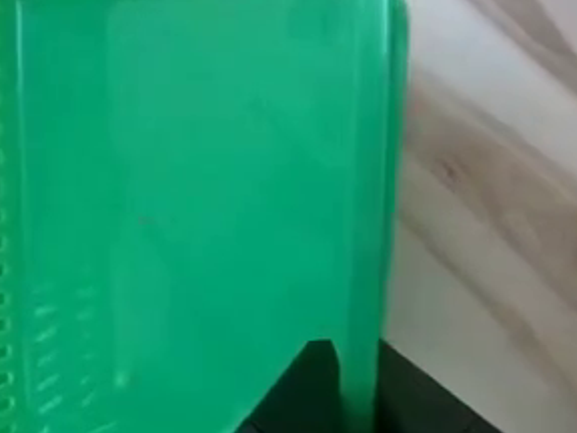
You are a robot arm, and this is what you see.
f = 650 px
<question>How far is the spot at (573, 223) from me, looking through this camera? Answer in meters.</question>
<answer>Estimated at 0.206 m.</answer>
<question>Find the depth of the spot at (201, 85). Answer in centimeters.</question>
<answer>Roughly 16.2 cm.</answer>
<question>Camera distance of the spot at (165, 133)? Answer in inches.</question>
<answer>It's 6.5 in away.</answer>
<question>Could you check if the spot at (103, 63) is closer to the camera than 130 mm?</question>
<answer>no</answer>
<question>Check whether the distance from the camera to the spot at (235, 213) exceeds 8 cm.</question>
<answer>yes</answer>
